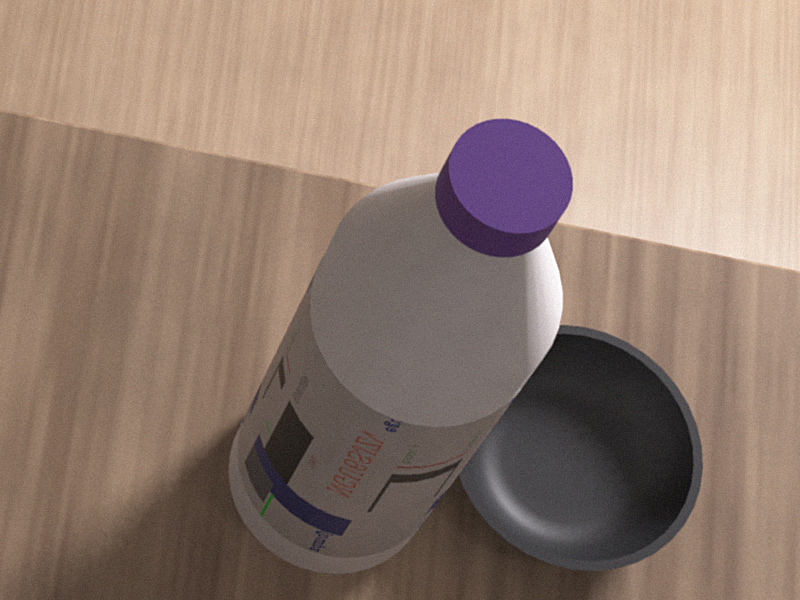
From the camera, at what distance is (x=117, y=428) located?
2.406 ft

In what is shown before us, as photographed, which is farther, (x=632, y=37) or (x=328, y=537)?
(x=632, y=37)

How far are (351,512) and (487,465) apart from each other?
80 mm

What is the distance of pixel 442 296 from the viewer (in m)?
0.589

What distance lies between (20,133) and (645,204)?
0.984 metres

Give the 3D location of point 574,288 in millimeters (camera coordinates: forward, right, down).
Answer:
(791, 56, -4)

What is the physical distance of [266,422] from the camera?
0.685 metres

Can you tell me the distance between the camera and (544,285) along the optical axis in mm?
604

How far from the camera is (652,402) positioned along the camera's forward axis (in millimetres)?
768

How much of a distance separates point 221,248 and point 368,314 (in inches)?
6.78

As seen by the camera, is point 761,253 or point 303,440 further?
point 761,253

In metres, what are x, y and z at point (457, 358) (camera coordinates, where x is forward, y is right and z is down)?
(0.601, 0.014, 0.014)

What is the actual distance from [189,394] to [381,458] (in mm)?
113

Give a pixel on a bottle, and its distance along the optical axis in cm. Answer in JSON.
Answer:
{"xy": [404, 351], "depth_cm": 60.2}

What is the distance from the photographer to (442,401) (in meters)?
0.612

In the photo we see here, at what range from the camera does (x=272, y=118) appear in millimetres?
1664

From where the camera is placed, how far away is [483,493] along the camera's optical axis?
742 millimetres

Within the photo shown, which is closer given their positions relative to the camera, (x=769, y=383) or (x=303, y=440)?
(x=303, y=440)
